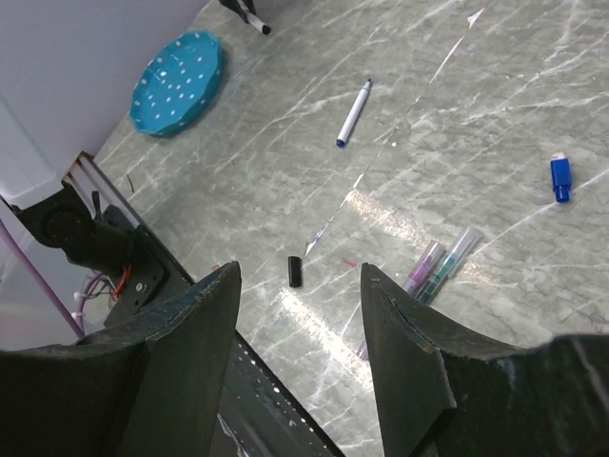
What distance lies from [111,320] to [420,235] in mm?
409

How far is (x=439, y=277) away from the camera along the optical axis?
0.31 m

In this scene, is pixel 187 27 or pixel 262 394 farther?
pixel 187 27

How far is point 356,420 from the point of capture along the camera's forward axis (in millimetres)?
309

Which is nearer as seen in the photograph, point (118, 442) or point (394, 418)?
point (118, 442)

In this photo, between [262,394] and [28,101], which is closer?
[262,394]

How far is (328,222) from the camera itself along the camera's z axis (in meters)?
0.39

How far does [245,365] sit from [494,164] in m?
0.30

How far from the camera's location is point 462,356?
2.06 inches

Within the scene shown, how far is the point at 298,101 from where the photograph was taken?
1.554 feet

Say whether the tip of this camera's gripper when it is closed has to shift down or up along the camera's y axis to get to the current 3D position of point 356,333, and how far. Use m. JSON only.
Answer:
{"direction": "down", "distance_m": 0.077}

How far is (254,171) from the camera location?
46.7 cm

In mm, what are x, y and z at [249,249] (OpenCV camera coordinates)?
(-71, 27, 428)

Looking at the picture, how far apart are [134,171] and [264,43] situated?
0.29m

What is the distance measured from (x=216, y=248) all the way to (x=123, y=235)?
14.6 cm

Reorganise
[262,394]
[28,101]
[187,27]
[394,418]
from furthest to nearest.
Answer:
[187,27] > [28,101] > [262,394] > [394,418]

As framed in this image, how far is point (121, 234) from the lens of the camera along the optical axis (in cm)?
49.8

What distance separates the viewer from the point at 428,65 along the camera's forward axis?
39.8 centimetres

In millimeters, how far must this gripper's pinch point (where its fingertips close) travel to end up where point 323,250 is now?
233

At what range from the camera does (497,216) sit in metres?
0.31

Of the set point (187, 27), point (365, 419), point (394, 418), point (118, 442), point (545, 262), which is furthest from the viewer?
point (187, 27)

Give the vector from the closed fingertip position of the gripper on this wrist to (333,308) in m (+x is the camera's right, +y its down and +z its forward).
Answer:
(0.026, 0.059, 0.204)

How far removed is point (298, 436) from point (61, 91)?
2.150ft

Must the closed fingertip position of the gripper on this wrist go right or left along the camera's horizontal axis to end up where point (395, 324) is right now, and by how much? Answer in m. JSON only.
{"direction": "right", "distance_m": 0.025}

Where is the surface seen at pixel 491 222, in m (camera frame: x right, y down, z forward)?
(0.151, -0.004, 0.312)

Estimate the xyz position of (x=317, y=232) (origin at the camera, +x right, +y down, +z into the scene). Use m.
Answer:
(0.006, 0.006, 0.392)

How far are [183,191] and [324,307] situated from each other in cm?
28.2
